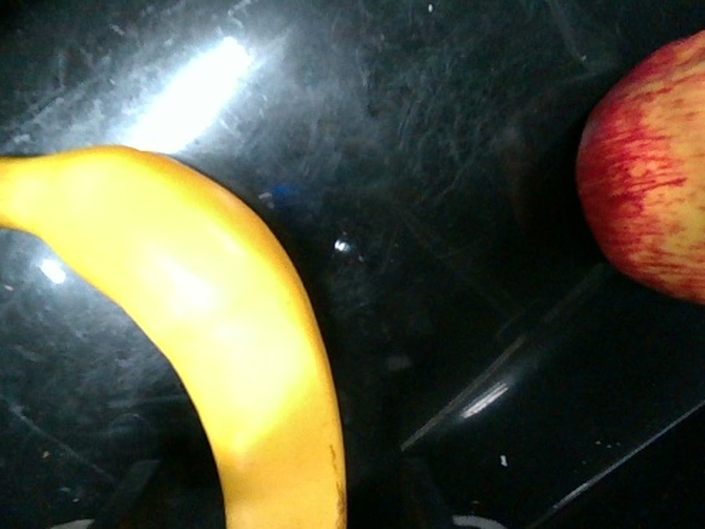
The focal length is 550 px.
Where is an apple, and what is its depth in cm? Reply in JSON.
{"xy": [692, 167], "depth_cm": 10.7}
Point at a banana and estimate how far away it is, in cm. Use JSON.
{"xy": [215, 297], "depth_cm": 12.3}
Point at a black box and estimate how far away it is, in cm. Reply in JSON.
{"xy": [429, 97], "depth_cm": 15.2}
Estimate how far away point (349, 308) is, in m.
0.162
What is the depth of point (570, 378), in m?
0.169
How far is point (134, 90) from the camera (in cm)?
14.7
